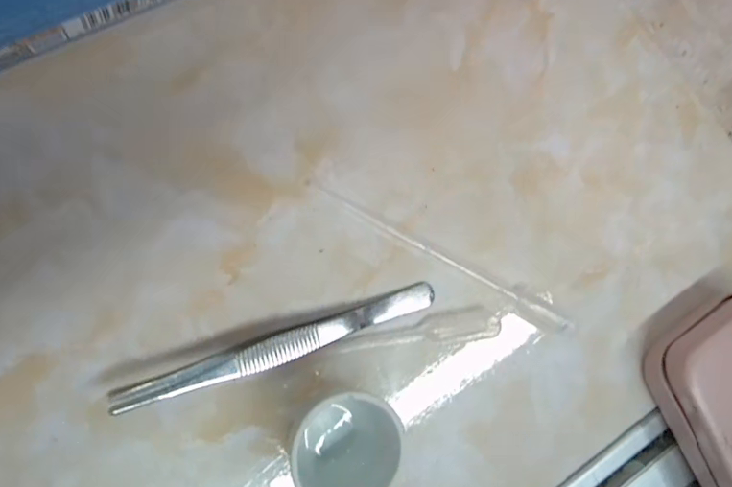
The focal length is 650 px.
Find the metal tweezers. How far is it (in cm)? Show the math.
Pixel: (268, 353)
Edges: (109, 409), (433, 294)
Apparent size = √((433 - 109)² + (409 - 294)²) = 344 px
Actual size ≈ 13.9 cm
Depth = focal length × actual size / apparent size = 650 × 13.9 / 344 = 26.3 cm
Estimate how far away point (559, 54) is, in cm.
31.7
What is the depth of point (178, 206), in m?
0.26
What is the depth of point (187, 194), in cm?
26.4
